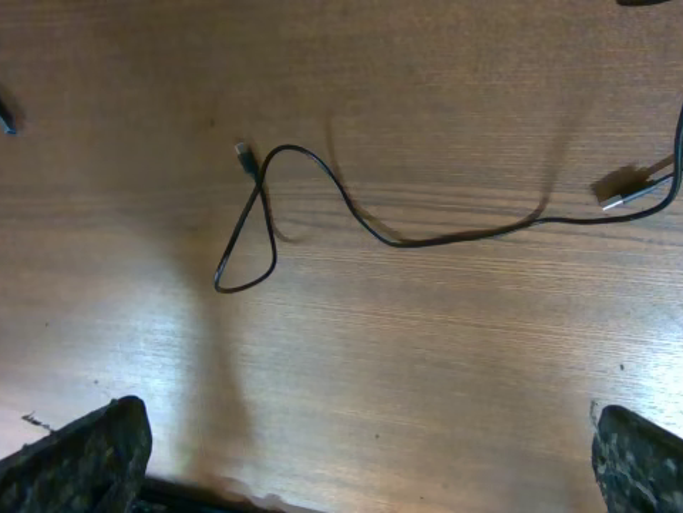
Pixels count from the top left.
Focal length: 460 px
The surface at (440, 318) has a depth from the camera of 35.0 centimeters.
From where the picture was taken, the surface at (507, 369) is about 34.4 centimeters away.
The surface at (592, 309) sits 30.6 centimeters from the camera.
